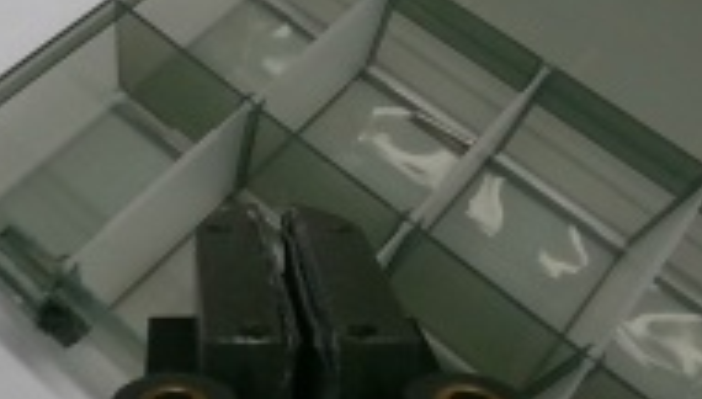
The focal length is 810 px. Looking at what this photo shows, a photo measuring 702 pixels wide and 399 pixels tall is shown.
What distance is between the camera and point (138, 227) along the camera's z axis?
0.184 m

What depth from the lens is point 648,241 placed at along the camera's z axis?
0.219 metres

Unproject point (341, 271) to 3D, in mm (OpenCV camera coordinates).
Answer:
(-1, 8, 91)

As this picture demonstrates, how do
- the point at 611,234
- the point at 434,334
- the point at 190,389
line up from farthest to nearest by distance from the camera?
the point at 611,234, the point at 434,334, the point at 190,389

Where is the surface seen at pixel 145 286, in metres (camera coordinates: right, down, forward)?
(-0.055, 0.023, 0.210)

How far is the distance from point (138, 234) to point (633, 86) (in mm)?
174

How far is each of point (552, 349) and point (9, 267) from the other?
12.3cm

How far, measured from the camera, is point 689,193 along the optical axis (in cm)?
22.0

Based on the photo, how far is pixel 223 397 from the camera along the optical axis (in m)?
0.071

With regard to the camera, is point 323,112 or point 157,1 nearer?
point 157,1

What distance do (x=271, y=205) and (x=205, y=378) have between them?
6.04 inches

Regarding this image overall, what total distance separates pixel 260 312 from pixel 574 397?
125 millimetres

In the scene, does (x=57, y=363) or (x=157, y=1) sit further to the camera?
(x=157, y=1)

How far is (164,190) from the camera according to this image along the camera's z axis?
0.182 meters

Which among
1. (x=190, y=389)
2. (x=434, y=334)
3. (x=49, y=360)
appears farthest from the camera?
(x=434, y=334)

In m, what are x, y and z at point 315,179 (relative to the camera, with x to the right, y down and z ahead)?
(-0.009, -0.005, 0.201)

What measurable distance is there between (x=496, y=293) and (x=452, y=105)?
9.2 cm

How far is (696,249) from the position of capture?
9.71 inches

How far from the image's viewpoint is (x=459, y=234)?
0.786 feet

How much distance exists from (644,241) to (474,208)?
46 mm

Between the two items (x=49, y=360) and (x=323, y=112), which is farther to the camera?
(x=323, y=112)

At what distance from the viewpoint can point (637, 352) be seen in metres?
0.232

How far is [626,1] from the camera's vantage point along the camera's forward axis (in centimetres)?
29.9
